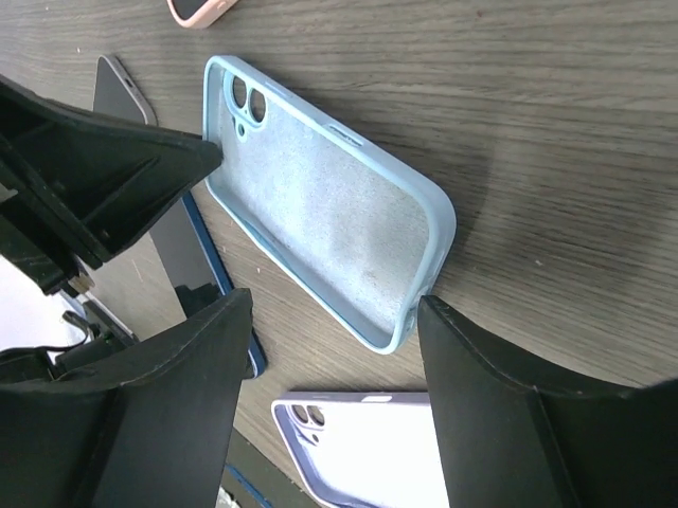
Please determine the vector pointing from the gripper's fingertips to the phone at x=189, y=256, with components in inches along the camera axes (x right, y forward, z up).
Answer: (-4.0, 5.4, 0.6)
